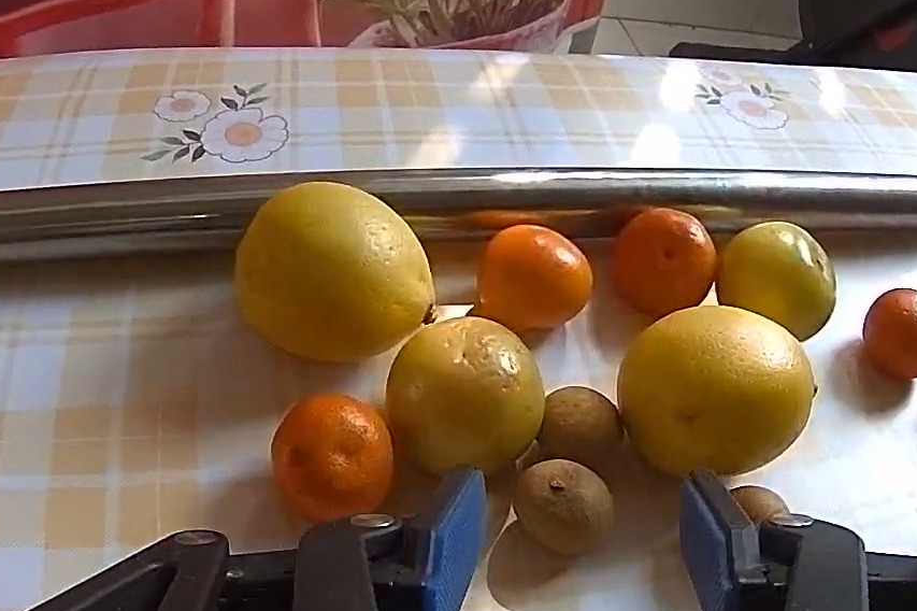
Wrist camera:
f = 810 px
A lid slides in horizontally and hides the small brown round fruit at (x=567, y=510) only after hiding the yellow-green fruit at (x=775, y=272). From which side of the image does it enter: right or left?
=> right
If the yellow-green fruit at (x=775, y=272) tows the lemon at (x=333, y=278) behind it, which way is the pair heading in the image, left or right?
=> right
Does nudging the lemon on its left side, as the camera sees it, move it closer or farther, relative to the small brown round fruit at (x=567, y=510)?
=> closer
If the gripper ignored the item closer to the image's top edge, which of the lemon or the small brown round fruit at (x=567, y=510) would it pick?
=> the small brown round fruit
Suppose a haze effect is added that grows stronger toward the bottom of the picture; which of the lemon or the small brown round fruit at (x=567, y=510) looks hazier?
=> the small brown round fruit
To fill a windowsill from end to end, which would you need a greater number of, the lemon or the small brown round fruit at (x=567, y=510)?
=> the small brown round fruit
